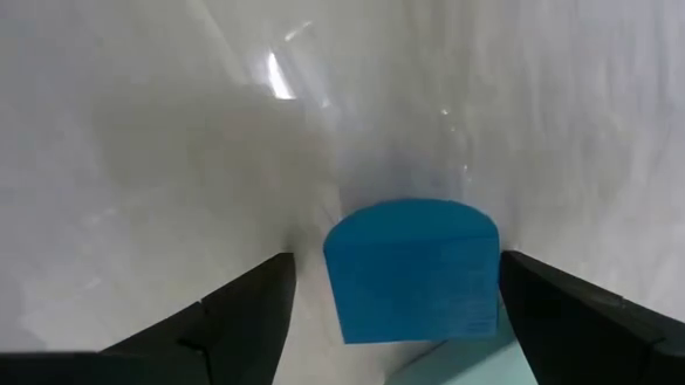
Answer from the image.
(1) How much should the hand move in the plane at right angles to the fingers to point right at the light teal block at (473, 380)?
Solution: The offset is 20 mm right and 32 mm down.
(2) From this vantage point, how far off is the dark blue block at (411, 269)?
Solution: The dark blue block at (411, 269) sits about 93 mm away.
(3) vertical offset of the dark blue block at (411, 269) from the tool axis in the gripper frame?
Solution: 9 mm up in the wrist view.
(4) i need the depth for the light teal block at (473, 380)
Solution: Approximately 113 mm.
